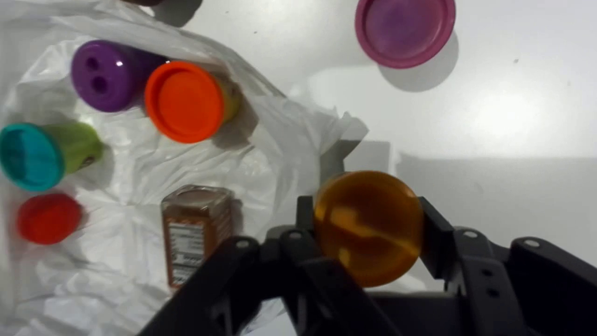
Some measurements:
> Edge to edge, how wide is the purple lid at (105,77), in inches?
1.8
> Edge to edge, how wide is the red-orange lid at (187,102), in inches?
2.1
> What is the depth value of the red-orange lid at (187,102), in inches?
8.6
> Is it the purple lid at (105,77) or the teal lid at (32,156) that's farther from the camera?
teal lid
